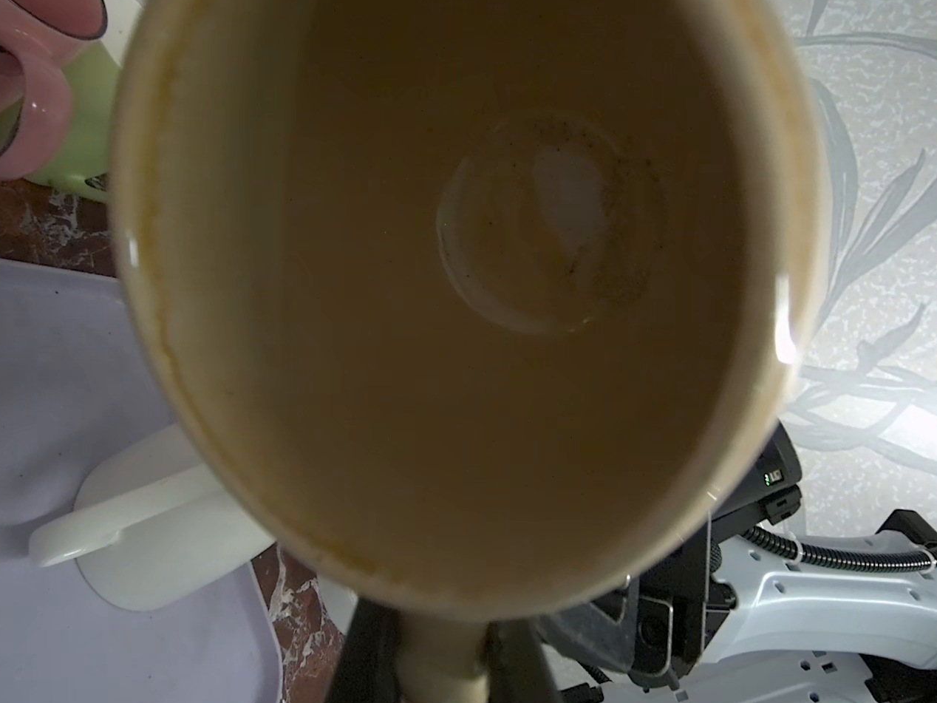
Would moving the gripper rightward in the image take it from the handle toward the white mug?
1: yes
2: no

2

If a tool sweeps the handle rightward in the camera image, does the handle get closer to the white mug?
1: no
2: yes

1

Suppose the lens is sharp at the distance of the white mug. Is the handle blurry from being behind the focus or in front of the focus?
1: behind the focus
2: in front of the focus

2

